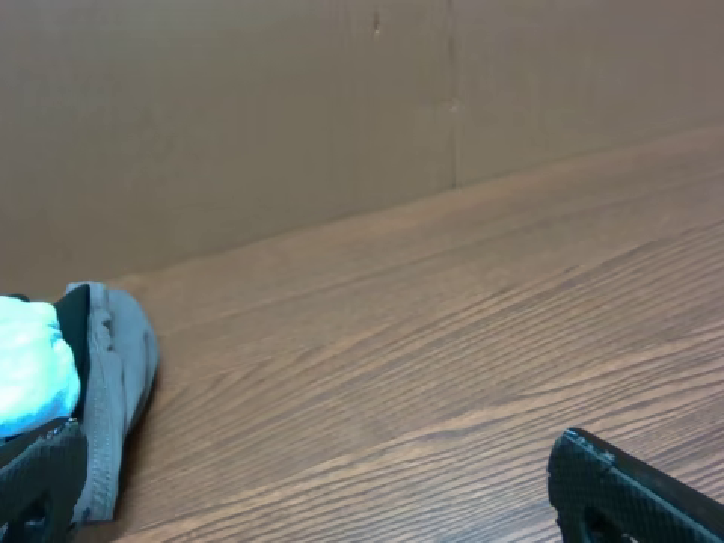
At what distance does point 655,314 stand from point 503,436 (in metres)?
0.183

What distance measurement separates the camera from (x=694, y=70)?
757 millimetres

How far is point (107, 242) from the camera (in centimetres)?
55.0

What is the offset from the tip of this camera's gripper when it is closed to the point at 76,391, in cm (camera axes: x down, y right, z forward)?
(2.9, -14.1, 14.9)

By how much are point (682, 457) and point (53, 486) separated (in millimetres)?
319

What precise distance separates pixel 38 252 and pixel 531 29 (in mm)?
657

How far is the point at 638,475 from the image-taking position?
75mm

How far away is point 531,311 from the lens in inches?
16.70

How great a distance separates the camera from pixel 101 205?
0.530 m

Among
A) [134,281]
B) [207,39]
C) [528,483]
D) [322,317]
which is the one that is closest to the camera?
[528,483]

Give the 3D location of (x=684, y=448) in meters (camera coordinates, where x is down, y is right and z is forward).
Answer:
(0.101, 0.183, 0.293)

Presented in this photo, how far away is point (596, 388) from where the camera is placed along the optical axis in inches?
13.36

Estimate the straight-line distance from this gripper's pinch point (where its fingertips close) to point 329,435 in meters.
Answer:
0.243

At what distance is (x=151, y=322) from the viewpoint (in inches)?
18.71

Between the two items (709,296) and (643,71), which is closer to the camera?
(709,296)

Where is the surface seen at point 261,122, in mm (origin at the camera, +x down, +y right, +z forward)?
(-171, -117, 558)

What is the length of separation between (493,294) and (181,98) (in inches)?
14.95

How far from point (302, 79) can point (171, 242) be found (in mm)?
247

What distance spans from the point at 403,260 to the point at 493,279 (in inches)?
3.89

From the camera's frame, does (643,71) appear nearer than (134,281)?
No

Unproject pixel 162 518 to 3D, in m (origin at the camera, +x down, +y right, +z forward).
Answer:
(0.146, -0.119, 0.280)

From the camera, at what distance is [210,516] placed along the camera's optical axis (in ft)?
0.913

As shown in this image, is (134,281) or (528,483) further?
(134,281)

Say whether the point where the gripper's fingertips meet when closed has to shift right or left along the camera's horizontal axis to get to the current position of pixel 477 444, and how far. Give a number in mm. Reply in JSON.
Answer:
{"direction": "right", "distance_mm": 79}

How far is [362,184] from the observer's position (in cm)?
64.0

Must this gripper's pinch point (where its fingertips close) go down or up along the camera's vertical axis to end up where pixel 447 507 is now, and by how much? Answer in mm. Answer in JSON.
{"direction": "down", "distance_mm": 96}

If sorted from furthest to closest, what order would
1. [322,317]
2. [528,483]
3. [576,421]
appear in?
1. [322,317]
2. [576,421]
3. [528,483]
